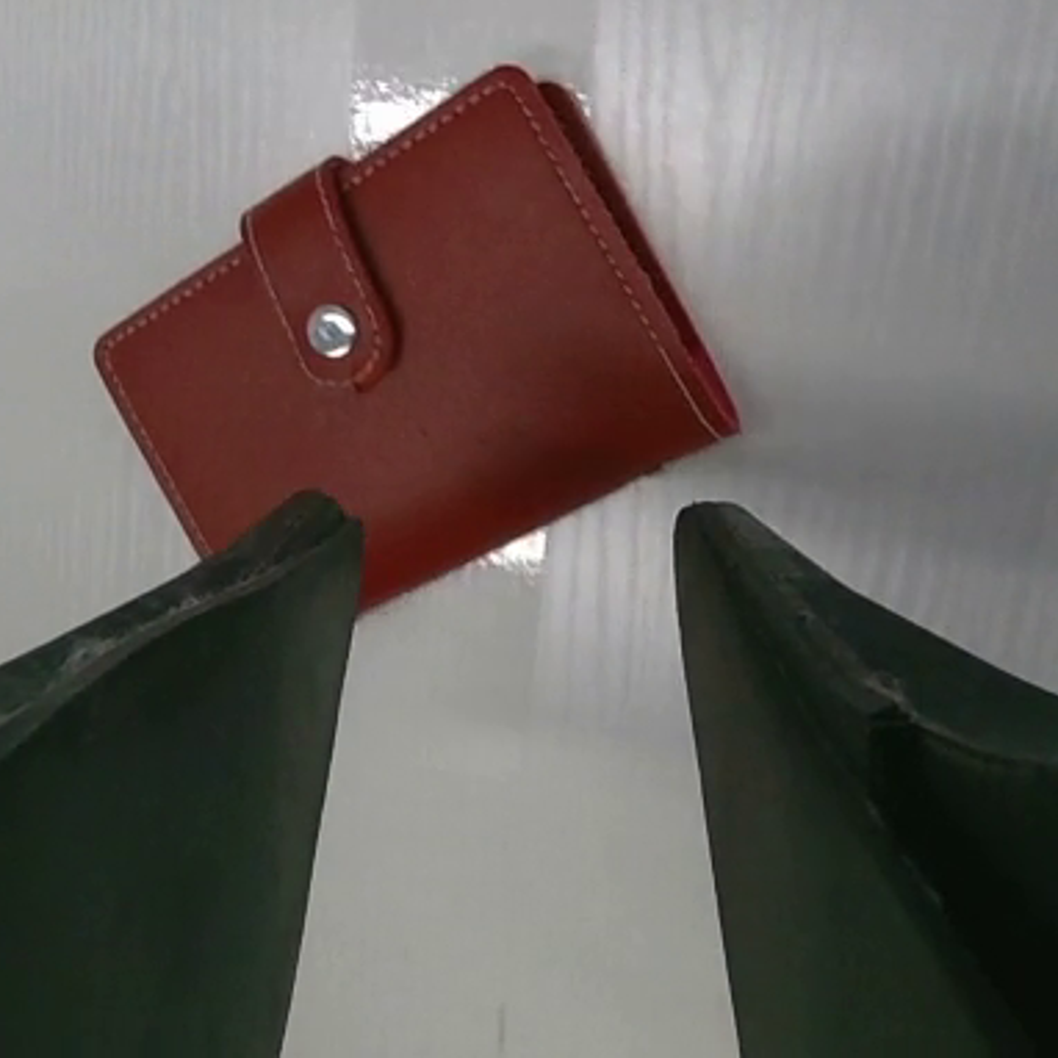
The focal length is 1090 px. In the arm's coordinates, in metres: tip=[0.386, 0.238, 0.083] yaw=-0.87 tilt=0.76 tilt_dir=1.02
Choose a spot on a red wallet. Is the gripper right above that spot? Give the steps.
Red wallet: pixel (441, 336)
Where the gripper would land: (593, 474)
Offset right in the picture ~ -0.028 m
Offset up in the picture ~ 0.025 m
Picture right, in the arm's axes = (cos(yaw), sin(yaw)) = (cos(-0.87), sin(-0.87)) = (0.645, -0.764)
Picture up, in the arm's axes = (-sin(yaw), cos(yaw)) = (0.764, 0.645)
Move = offset right * picture right + offset up * picture up = -0.028 * (0.645, -0.764) + 0.025 * (0.764, 0.645) = (0.001, 0.038) m
New position = tip + move = (0.386, 0.238) + (0.001, 0.038) = (0.387, 0.276) m
Length of the move = sqrt(0.001**2 + 0.038**2) = 0.038 m
Lined up (within 0.02 m)? 0.038 >= 0.02, so no
